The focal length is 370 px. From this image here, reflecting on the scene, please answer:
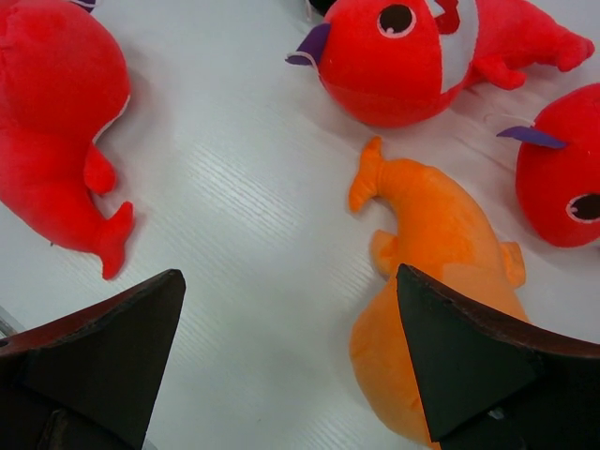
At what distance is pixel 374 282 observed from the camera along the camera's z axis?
1.003 feet

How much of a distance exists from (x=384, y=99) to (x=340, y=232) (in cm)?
11.3

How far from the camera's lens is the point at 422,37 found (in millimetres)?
235

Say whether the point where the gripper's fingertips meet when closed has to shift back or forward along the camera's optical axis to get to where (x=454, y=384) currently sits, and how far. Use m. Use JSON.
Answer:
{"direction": "back", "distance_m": 0.056}

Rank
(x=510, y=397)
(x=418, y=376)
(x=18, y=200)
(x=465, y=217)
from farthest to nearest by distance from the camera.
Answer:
(x=18, y=200) → (x=465, y=217) → (x=418, y=376) → (x=510, y=397)

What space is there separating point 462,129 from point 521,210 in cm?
8.5

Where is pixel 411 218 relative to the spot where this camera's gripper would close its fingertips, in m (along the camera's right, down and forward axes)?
(0.084, -0.026, 0.118)

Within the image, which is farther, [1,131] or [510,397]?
[1,131]

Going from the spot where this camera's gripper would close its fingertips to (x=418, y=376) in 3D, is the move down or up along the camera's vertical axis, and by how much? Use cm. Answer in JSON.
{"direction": "down", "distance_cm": 3.0}

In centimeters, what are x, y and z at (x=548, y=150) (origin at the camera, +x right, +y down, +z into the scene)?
(16.2, -5.1, 24.1)

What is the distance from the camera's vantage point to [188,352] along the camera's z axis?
0.304 m

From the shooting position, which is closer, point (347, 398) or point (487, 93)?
point (347, 398)

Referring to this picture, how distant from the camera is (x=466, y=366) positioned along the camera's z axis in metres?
0.086

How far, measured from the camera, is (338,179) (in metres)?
0.324

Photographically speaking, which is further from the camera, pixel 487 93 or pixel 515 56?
pixel 487 93

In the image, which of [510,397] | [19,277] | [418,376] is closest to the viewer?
[510,397]

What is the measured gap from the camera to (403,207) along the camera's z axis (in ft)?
0.911

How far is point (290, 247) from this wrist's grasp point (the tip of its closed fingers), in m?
0.166

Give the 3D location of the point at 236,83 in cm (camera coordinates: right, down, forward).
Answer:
(-6.1, -13.5, 34.7)

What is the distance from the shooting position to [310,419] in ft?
0.949

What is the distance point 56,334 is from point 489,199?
0.319 metres

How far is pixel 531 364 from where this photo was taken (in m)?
0.062

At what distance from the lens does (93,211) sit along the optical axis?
12.09 inches

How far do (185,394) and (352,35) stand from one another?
0.297 metres

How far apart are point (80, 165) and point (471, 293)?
0.308m

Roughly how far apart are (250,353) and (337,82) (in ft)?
0.721

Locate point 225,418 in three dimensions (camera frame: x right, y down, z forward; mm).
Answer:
(-61, 152, 293)
